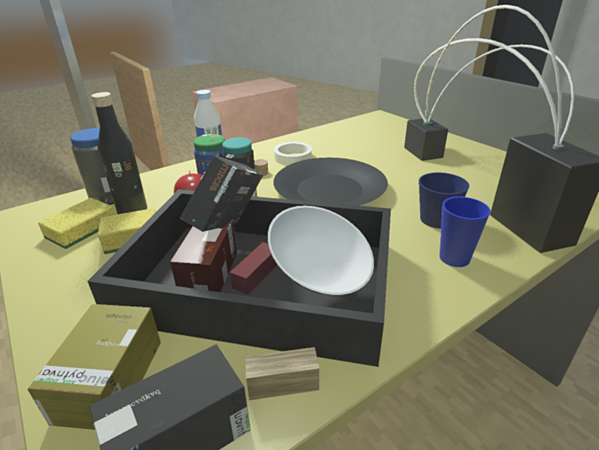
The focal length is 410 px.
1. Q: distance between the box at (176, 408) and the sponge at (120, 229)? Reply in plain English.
From the box at (176, 408) to the sponge at (120, 229) it is 41.0 cm.
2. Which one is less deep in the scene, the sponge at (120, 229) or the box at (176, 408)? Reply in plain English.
Comparing the sponge at (120, 229) with the box at (176, 408), the nearer to the camera is the box.
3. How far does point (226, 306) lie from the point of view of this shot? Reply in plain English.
The range from the camera to point (226, 306) is 50.4 cm.
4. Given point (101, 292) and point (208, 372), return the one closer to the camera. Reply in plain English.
In this photo, of point (101, 292) and point (208, 372), the one closer to the camera is point (208, 372).
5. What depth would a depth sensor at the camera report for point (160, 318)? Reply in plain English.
By my estimate, point (160, 318) is 54.4 cm from the camera.
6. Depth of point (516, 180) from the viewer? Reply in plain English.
From the viewpoint of this photo, point (516, 180) is 71.3 cm away.
